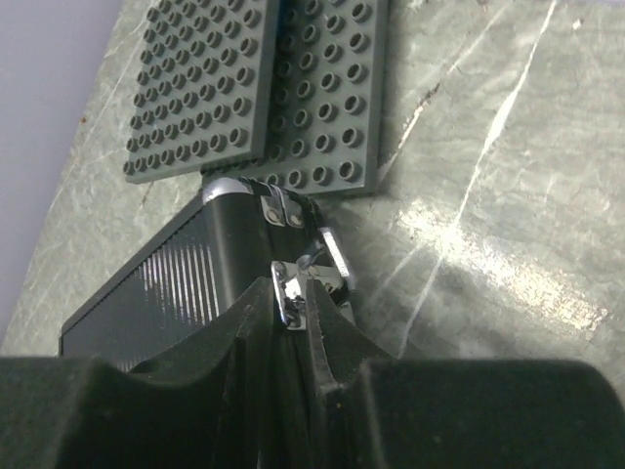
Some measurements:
Distance between the surface at x=441, y=281 and the surface at x=461, y=96 please
A: 79mm B: 148mm C: 279mm D: 42mm
A
Roughly how far is the surface at x=424, y=251 from the surface at x=187, y=31 in the actual scene?
A: 110mm B: 195mm
B
how much further back is the surface at x=461, y=96 compared to the surface at x=256, y=319
A: 76mm B: 44mm
A
What's the distance from my viewpoint to the surface at x=187, y=31?
A: 132mm B: 255mm
B
whats closer to the camera the surface at x=71, y=224 or the surface at x=441, y=281
A: the surface at x=441, y=281 B: the surface at x=71, y=224
A
How far is the surface at x=424, y=251 from where the picture was taken?
A: 179mm B: 89mm C: 360mm
A
